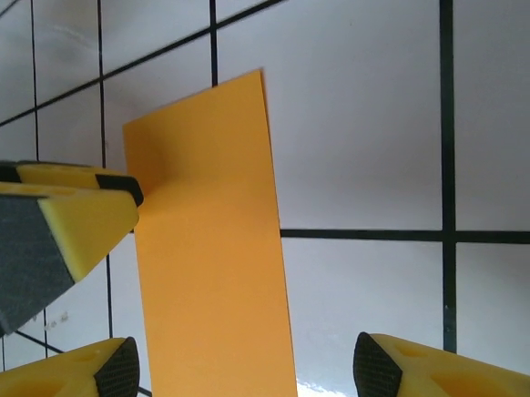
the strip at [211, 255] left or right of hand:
left
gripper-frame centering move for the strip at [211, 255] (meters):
left 0.016 / down 0.024
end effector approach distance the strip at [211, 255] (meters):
0.088
